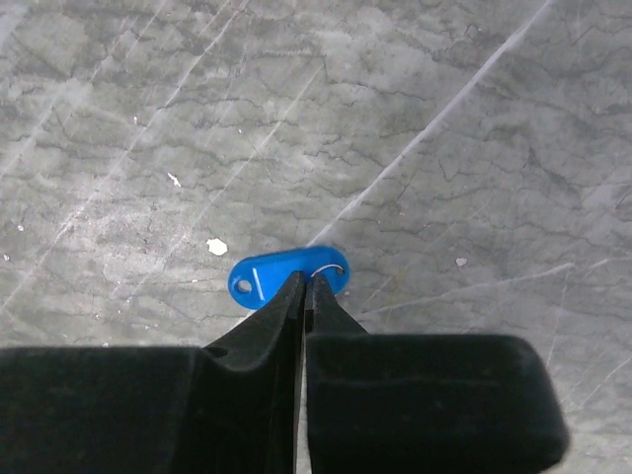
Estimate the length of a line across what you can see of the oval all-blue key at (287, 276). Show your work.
True size ≈ 4.9 cm
Opposite edges: (228, 288), (348, 264)
Size in the image = √((348 − 228)² + (288 − 264)²) = 122 px
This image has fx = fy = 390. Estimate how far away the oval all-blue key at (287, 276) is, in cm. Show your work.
Depth = focal length × true size ÷ size in the image = 390 × 4.9 ÷ 122 = 15.7 cm
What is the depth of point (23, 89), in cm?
13.4
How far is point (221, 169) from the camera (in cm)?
14.4
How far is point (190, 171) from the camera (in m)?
0.14
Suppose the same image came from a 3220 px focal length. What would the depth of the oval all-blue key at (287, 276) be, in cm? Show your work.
Depth = focal length × true size ÷ size in the image = 3220 × 4.9 ÷ 122 = 129.3 cm
